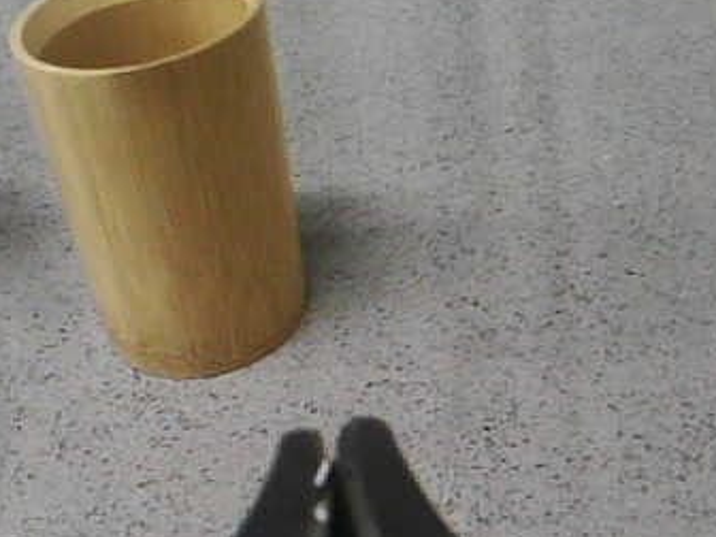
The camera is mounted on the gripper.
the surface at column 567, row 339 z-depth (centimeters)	38.6
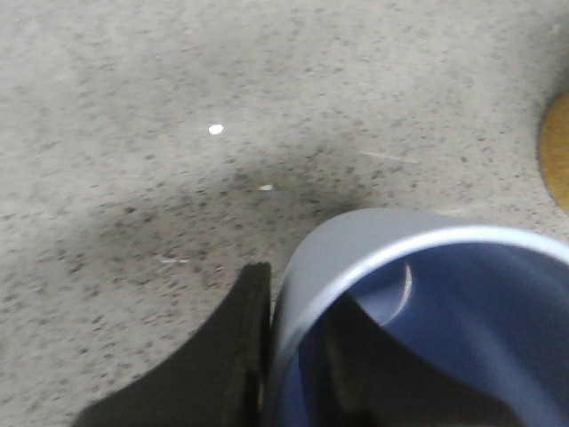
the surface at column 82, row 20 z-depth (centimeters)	20.0
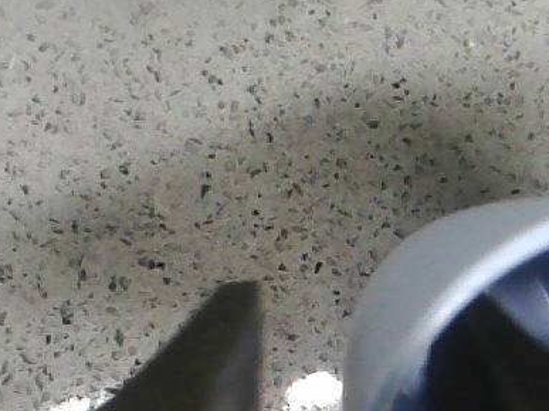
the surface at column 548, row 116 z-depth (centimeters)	18.3
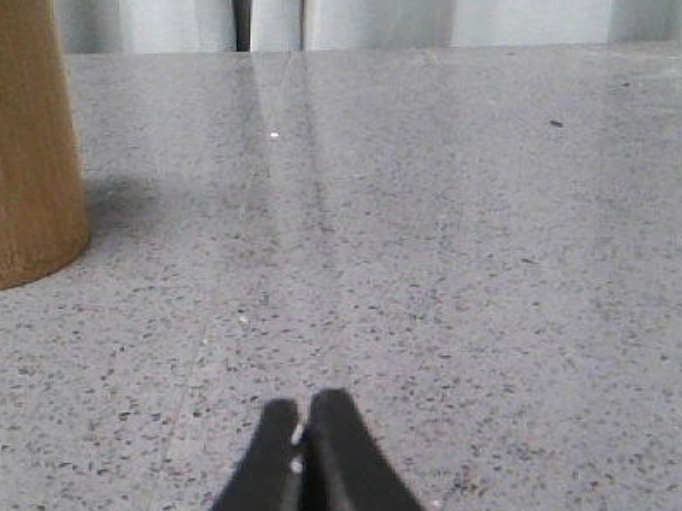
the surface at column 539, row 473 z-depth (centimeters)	23.4
